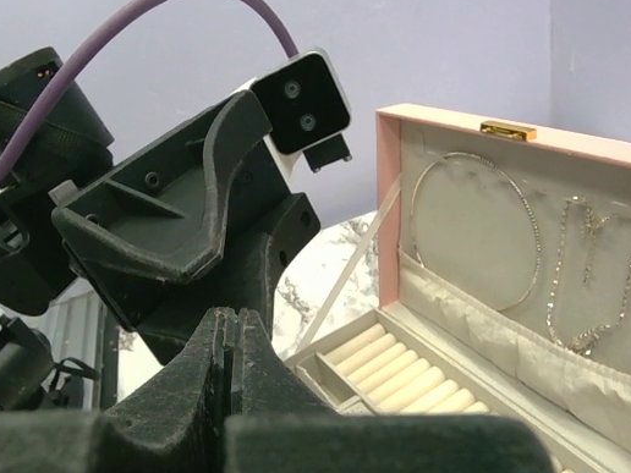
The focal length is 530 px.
- The point at (591, 99) further away than the box lid seen at (579, 159)?
- Yes.
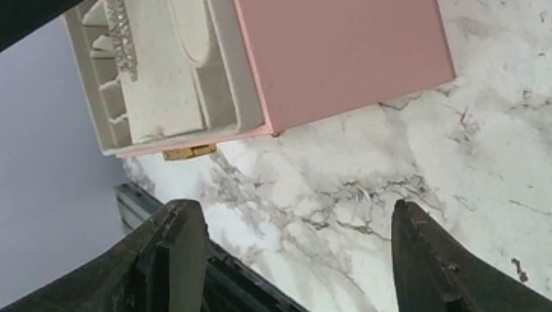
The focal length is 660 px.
- The point at (49, 253) further away than the point at (376, 294)?
- Yes.
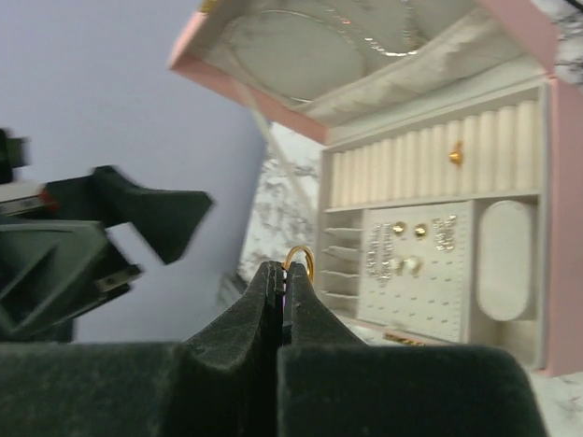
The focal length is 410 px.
- The point at (481, 21) further away than the point at (9, 35)?
- No.
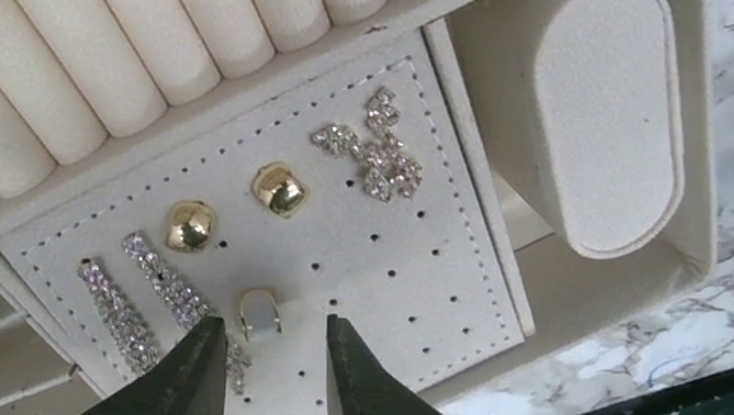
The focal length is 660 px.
- The point at (82, 112) further away than the perforated card seen at (416, 270)?
- No.
